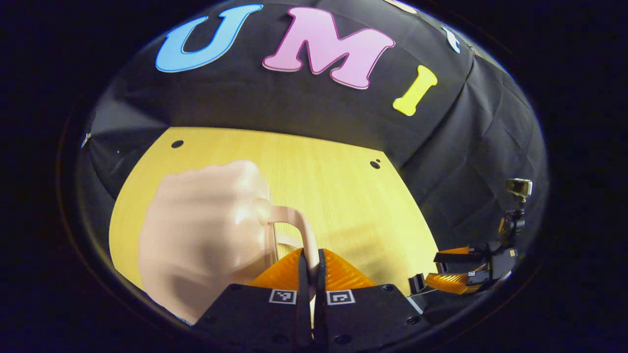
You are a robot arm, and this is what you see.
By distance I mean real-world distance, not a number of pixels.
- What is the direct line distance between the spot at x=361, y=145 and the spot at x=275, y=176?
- 0.475 m
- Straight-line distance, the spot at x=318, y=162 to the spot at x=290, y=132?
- 0.191 m
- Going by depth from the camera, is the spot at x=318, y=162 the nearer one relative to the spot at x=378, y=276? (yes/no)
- no
